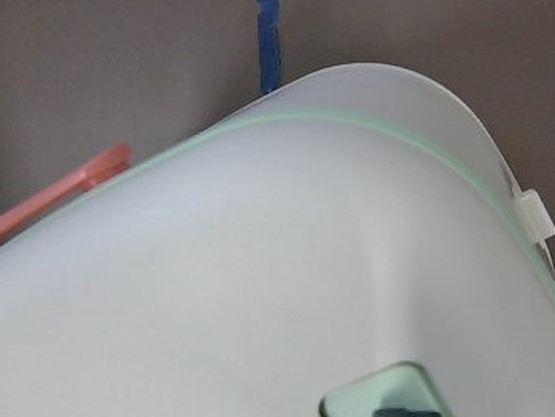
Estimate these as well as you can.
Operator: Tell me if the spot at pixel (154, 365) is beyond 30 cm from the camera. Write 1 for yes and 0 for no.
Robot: 0
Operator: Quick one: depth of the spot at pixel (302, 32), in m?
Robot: ~0.314 m
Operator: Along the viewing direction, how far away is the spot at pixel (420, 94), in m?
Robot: ~0.250 m
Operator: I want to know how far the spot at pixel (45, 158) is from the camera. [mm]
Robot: ~367 mm
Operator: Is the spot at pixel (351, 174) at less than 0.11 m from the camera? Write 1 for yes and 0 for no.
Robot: 0
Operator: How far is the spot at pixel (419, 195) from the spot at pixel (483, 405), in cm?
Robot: ~4.7 cm
